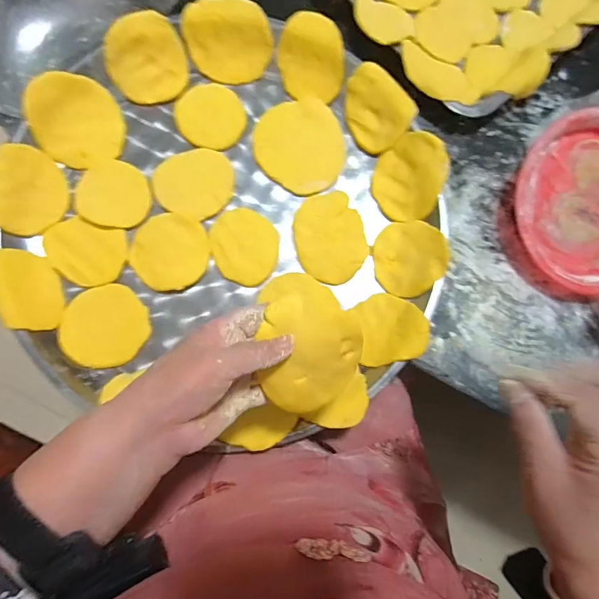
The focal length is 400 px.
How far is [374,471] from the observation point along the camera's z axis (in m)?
0.379

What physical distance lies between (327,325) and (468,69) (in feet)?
1.269

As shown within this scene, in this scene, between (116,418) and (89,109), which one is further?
(89,109)

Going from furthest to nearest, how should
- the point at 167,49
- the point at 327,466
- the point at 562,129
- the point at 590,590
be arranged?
1. the point at 167,49
2. the point at 562,129
3. the point at 327,466
4. the point at 590,590

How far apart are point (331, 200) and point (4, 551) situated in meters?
0.390

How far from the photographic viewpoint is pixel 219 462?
386 mm

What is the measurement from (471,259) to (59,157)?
44.8 centimetres

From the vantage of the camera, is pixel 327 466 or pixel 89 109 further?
pixel 89 109

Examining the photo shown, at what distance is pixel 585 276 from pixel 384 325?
247 millimetres

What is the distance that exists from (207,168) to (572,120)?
391 mm

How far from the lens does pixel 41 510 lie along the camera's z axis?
0.729 feet

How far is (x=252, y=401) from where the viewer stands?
0.307m

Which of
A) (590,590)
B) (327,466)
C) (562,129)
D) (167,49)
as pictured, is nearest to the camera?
(590,590)

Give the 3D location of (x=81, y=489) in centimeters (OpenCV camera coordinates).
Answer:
(-12.3, 11.0, 22.9)

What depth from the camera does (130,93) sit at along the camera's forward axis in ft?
1.552

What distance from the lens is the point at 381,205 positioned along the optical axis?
455 millimetres

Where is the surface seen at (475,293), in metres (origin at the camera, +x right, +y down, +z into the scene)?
(0.200, -0.005, 0.435)

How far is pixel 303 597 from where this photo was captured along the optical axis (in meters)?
0.195

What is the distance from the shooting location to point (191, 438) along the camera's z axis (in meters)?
0.258

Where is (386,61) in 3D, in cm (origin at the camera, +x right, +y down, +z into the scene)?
(10.4, -27.0, 48.7)

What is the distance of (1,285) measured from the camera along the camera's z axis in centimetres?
40.9

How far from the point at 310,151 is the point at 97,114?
223 mm
